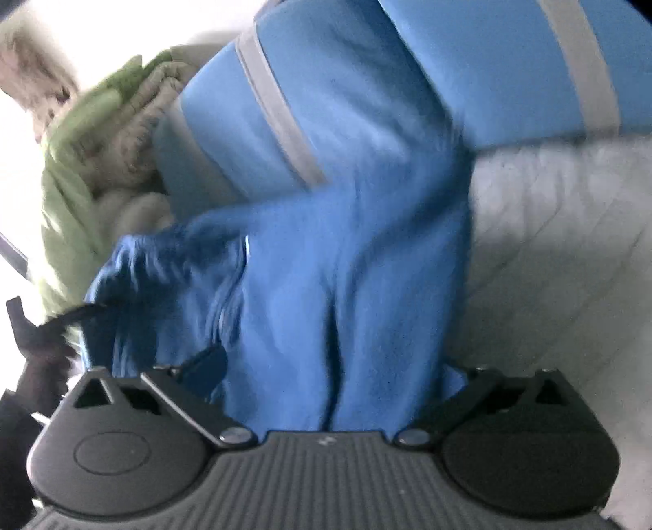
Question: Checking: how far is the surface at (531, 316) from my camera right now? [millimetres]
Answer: 198 millimetres

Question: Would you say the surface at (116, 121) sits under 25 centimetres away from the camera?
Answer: No

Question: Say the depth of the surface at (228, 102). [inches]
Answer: 16.8 inches

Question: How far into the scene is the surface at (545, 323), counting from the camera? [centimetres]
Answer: 18.6 centimetres

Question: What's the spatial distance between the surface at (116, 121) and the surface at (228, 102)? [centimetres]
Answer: 40.6 centimetres

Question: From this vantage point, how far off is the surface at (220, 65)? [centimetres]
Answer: 39.8 centimetres

